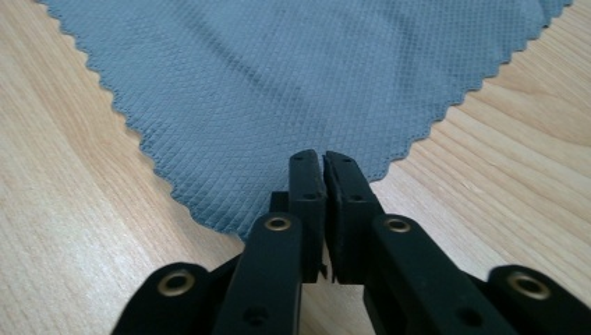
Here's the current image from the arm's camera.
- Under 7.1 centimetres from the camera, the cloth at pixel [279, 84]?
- no
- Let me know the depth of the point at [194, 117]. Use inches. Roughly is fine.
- 5 inches
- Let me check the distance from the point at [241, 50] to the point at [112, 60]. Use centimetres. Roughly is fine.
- 6 centimetres
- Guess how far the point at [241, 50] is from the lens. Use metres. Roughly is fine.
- 0.14 metres
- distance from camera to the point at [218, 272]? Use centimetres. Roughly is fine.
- 6 centimetres
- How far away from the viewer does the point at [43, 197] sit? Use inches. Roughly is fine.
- 4 inches
